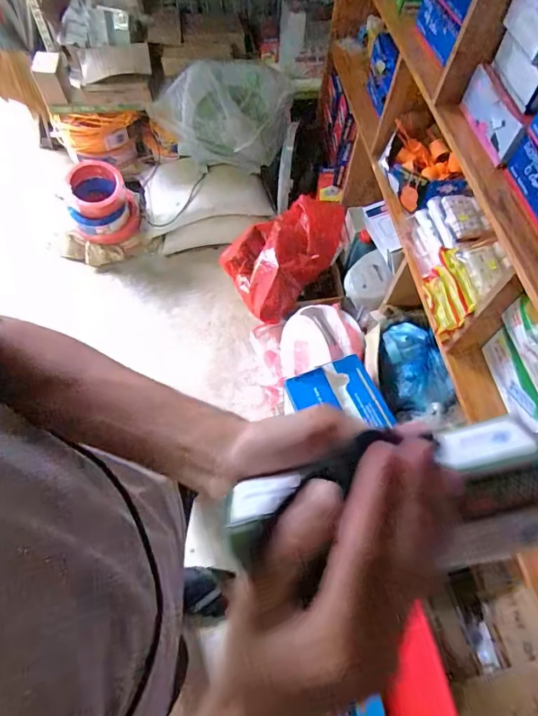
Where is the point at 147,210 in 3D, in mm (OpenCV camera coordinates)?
(-493, -614, 1739)

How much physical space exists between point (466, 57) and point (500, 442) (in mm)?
823

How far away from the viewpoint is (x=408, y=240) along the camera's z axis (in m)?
1.045

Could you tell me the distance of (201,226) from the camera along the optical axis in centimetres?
176.1

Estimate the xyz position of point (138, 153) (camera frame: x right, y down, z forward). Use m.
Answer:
(-0.585, -0.927, 1.875)

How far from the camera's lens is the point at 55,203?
185.8 cm

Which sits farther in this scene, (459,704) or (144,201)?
(144,201)

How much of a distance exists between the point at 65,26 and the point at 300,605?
204.7 centimetres

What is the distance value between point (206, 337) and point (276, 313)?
0.315 m

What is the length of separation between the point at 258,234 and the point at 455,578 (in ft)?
3.858

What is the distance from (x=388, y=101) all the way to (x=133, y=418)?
1081 mm

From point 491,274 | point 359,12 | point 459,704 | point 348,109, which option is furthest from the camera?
point 348,109

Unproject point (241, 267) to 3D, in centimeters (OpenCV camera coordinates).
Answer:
(-10.2, -35.0, 160.4)

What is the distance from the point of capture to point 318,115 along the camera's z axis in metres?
1.577

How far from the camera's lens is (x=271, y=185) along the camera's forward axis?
176.7 cm

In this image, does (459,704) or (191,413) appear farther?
(459,704)

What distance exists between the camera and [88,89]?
1.642 m

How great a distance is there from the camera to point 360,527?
0.219m

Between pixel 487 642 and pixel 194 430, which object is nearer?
pixel 194 430

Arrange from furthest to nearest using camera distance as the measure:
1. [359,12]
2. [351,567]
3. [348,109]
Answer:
[348,109] > [359,12] > [351,567]

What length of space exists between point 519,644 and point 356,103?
1.561 metres

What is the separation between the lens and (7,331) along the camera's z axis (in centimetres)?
36.1

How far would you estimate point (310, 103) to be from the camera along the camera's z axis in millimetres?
1572
